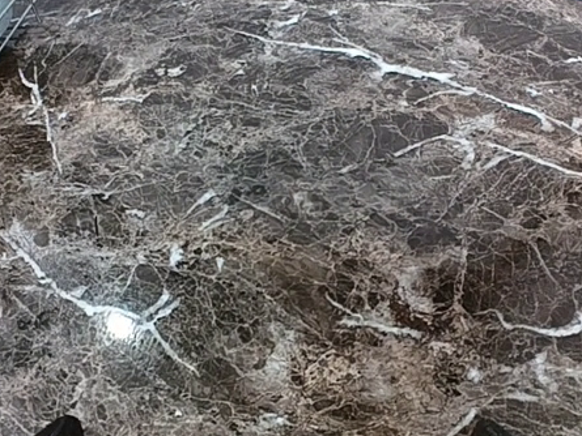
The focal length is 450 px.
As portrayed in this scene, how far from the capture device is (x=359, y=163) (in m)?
0.29

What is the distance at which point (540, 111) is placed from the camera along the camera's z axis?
0.974ft

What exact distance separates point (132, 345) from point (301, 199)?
143 mm

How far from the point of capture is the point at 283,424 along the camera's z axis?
23.2cm

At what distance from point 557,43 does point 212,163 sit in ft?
1.02

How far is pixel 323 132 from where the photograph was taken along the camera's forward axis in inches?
12.15

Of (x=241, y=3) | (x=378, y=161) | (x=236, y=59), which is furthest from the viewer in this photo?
(x=241, y=3)

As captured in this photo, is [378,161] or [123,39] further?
[123,39]

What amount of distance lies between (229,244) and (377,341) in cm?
10.9

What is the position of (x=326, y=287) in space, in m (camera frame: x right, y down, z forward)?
(0.021, 0.041, 0.263)

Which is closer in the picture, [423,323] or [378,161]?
[423,323]

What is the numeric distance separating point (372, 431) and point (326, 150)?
0.18 meters

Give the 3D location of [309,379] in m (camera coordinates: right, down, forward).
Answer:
(0.011, 0.091, 0.242)

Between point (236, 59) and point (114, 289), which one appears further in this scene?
point (236, 59)

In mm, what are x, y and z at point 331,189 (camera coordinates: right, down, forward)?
(26, -18, 290)

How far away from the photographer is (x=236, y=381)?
0.24 meters

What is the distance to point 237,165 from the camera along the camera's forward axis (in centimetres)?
30.6

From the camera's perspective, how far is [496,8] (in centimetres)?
34.7

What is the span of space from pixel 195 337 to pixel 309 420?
0.08 meters

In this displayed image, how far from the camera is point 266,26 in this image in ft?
1.19

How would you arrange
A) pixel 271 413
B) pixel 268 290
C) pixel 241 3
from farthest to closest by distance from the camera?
pixel 241 3, pixel 268 290, pixel 271 413

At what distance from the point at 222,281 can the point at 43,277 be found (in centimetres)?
13.8

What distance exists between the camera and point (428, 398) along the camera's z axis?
0.23m
